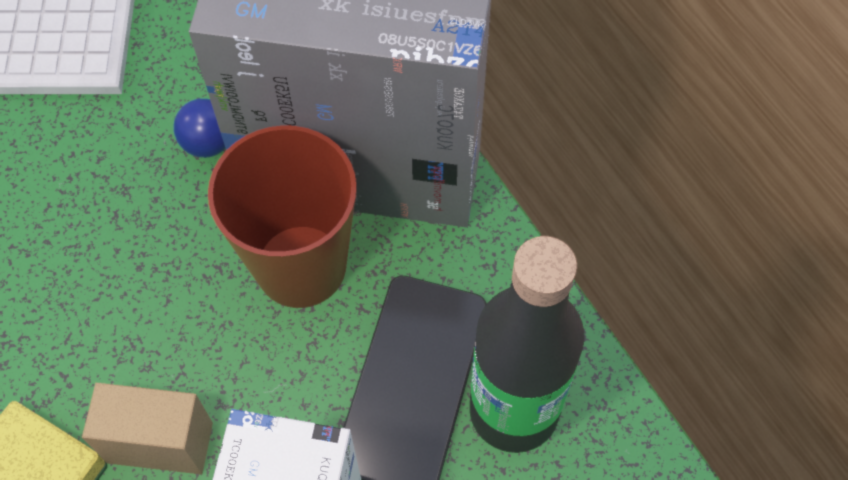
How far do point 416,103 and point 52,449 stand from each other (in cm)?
31.6

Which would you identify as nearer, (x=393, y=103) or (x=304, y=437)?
(x=304, y=437)

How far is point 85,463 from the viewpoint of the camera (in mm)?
725

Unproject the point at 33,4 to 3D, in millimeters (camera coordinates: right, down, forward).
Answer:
(-301, -181, 891)

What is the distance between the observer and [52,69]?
2.838ft

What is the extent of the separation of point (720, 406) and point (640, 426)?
2.704ft

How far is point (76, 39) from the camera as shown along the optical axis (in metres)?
0.877

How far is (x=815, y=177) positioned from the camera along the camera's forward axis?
1.069m

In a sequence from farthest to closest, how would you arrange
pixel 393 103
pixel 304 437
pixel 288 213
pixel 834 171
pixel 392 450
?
pixel 834 171
pixel 288 213
pixel 392 450
pixel 393 103
pixel 304 437

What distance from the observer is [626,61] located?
1.291 meters

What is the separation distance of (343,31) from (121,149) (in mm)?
272

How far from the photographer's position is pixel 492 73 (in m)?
1.686

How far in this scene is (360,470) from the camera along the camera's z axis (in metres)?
0.741

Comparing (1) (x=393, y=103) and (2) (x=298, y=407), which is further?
(2) (x=298, y=407)

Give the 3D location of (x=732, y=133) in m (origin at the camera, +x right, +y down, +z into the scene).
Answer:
(0.310, -0.107, 1.163)

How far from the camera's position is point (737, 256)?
4.215 ft

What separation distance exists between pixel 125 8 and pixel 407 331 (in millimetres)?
344
